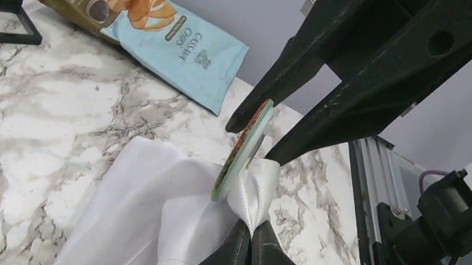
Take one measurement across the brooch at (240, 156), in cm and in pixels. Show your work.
Physical size ~ 4.5 cm
Opposite edges: (216, 200), (272, 100)
Size in the image = sqrt((272 - 216)**2 + (200 - 100)**2) = 115 px
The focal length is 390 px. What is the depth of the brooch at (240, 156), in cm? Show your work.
Depth = focal length * physical size / size in the image = 390 * 4.5 / 115 = 15.3 cm
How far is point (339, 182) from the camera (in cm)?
61.9
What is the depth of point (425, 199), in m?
0.503
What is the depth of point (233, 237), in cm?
12.0
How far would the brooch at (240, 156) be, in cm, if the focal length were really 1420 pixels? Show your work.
Depth = focal length * physical size / size in the image = 1420 * 4.5 / 115 = 55.6 cm
